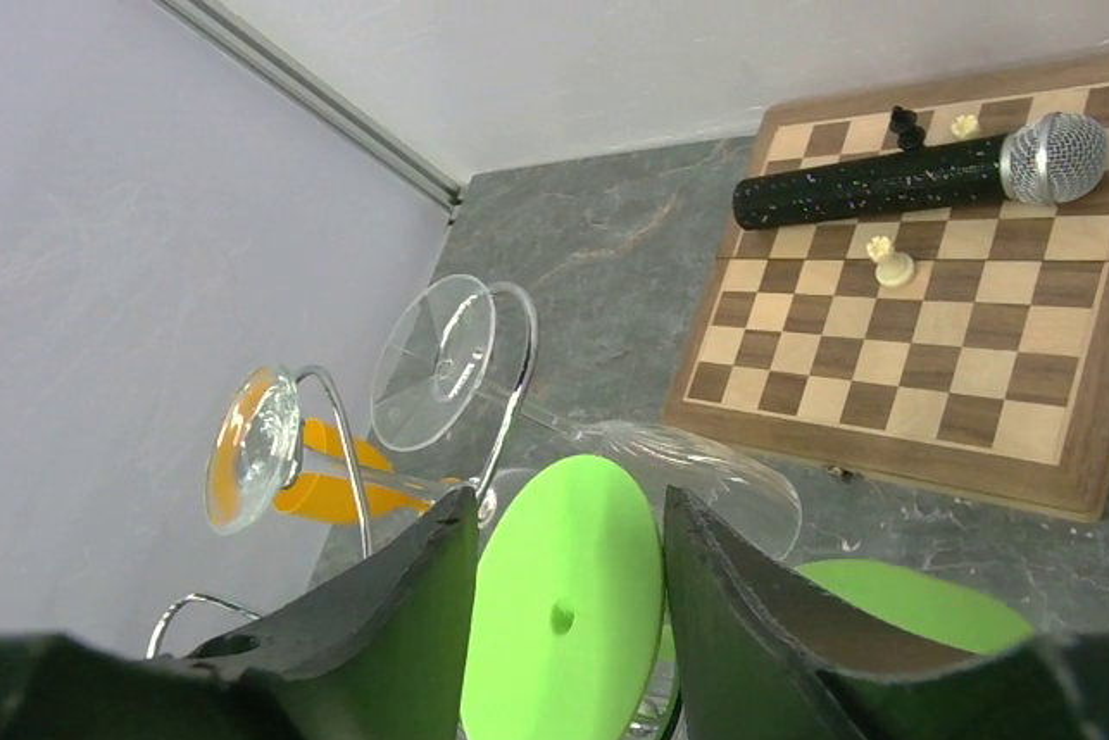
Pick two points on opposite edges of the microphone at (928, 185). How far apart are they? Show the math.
Actual size ≈ 22.8 cm
Edges: (741, 226), (1106, 147)
Size in the image = √((1106 - 741)² + (226 - 147)²) = 373 px
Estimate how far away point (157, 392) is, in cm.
77.6
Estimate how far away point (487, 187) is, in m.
0.908
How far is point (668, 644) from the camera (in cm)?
15.0
